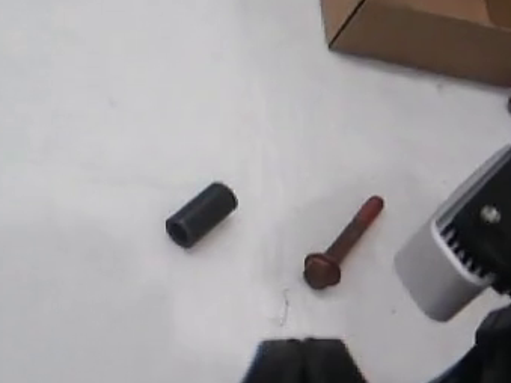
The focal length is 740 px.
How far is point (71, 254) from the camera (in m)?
0.33
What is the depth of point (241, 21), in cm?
44.6
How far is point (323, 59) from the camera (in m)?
0.46
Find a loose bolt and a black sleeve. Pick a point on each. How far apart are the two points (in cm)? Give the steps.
Loose bolt: at (345, 243), depth ≈ 38.5 cm
Black sleeve: at (204, 213), depth ≈ 35.2 cm
Gap across the image ≈ 7.1 cm
Depth gap = 38.5 − 35.2 = 3.3 cm
Straight-line distance = √(gap across the image² + depth gap²) = √(7.1² + 3.3²) = 7.8 cm
